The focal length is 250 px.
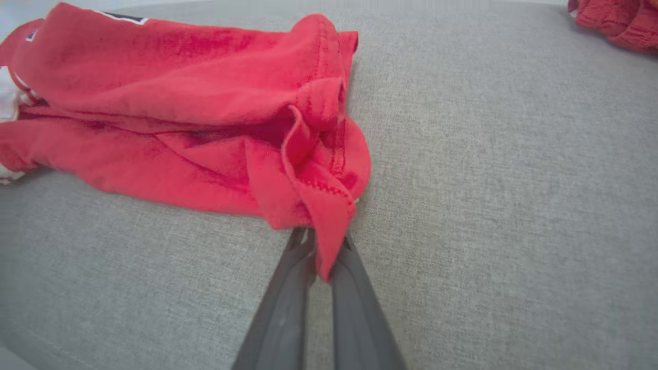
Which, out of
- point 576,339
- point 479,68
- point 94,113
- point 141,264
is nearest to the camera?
point 576,339

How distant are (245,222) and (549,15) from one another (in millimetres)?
351

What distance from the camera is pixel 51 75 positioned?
153 mm

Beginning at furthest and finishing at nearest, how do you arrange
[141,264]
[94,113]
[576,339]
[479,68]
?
[479,68]
[94,113]
[141,264]
[576,339]

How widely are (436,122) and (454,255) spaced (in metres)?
0.080

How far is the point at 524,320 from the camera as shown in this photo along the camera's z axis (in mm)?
94

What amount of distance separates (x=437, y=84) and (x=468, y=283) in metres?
0.130

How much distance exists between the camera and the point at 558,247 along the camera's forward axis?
4.11 inches

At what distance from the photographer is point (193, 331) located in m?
0.105

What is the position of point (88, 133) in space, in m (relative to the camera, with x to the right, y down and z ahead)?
(-0.150, -0.045, 0.151)

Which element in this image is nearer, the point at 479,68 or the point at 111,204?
the point at 111,204

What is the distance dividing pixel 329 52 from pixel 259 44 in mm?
61

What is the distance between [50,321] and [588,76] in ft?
1.159

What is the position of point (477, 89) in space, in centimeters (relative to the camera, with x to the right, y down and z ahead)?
(9.6, -7.5, 15.9)

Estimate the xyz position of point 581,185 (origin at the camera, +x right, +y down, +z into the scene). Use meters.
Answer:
(0.125, -0.010, 0.118)

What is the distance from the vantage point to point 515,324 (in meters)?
0.093

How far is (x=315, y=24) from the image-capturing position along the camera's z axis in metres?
0.146

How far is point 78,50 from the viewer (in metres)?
0.154

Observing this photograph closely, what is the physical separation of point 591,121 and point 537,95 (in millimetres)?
33

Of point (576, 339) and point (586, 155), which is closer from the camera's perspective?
point (576, 339)

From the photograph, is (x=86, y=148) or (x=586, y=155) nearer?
(x=586, y=155)

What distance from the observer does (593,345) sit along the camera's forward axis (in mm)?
87

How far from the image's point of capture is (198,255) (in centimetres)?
12.0
